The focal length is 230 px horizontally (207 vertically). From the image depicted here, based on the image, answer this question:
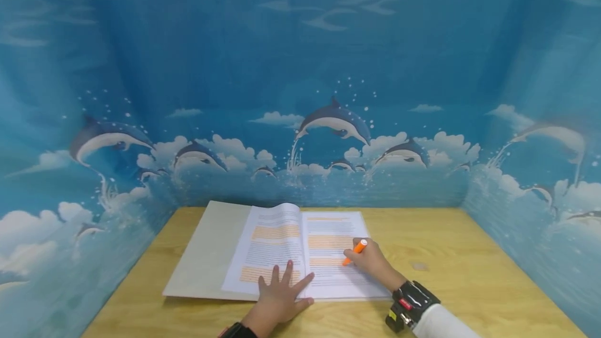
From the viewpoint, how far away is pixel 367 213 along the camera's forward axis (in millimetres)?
762

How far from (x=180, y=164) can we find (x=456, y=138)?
2.536 feet

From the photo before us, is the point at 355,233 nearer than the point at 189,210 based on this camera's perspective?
Yes

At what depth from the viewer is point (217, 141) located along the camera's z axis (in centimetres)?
61.3

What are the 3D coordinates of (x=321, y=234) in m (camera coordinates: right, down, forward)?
(0.063, 0.217, 0.676)

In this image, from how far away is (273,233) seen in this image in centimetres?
65.0

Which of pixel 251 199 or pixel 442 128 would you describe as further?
pixel 251 199

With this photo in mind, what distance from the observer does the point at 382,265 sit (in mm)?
469

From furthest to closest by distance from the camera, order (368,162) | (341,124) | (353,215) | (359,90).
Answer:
(353,215), (368,162), (341,124), (359,90)

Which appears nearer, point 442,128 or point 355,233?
point 442,128

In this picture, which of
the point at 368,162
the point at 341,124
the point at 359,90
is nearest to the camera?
the point at 359,90

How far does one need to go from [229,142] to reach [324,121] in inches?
10.28

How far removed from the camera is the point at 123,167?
573mm

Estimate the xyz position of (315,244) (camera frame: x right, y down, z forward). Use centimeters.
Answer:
(4.2, 23.7, 64.1)

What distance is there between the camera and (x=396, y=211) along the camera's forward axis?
772 millimetres

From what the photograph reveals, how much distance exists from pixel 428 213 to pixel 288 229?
1.594 ft

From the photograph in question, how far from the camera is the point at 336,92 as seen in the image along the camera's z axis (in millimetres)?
515

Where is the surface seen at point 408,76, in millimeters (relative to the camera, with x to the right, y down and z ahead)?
(235, -224, 489)

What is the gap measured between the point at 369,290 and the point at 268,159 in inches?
17.35

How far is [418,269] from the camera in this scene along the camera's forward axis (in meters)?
0.576

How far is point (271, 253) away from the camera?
59.8 cm

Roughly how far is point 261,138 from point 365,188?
0.370m

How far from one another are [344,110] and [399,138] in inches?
7.00
